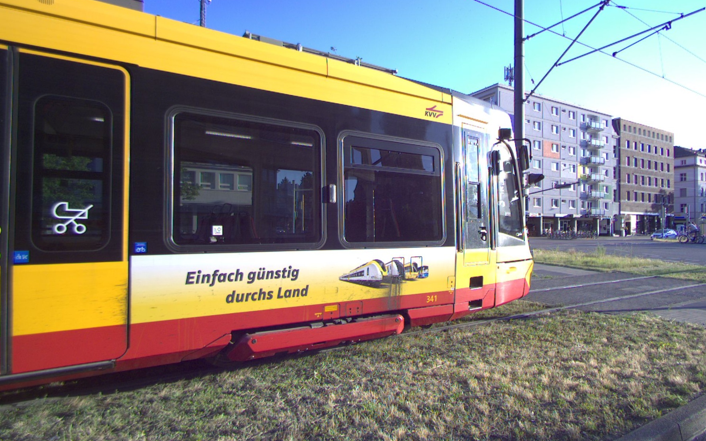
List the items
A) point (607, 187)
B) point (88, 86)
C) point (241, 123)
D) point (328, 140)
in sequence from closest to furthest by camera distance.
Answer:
point (88, 86), point (241, 123), point (328, 140), point (607, 187)

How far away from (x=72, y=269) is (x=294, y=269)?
183cm

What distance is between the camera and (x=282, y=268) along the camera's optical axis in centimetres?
387

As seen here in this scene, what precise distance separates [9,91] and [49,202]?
832mm

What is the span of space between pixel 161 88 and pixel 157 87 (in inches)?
4.0

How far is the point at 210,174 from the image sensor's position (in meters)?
3.62

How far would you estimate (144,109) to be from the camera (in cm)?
335

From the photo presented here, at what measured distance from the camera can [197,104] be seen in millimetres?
3590

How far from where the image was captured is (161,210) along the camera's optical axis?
136 inches

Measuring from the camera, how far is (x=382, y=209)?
480 cm

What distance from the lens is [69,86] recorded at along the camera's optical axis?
307cm

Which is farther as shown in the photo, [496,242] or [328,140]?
[496,242]

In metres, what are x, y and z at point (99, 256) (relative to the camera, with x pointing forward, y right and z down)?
(3.14, -2.00, 0.27)

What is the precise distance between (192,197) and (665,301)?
8269mm

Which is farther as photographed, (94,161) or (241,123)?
(241,123)

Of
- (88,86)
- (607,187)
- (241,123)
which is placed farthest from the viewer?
(607,187)

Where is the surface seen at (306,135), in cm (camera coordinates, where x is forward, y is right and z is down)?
(413, -49, -87)

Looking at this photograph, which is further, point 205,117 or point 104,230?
point 205,117

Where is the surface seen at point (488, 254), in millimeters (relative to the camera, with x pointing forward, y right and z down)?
(5632, 1976, 479)

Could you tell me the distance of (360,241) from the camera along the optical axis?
4.45m

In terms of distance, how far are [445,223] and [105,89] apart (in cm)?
386

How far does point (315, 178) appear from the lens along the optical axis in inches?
163

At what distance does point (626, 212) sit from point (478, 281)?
82.0 metres
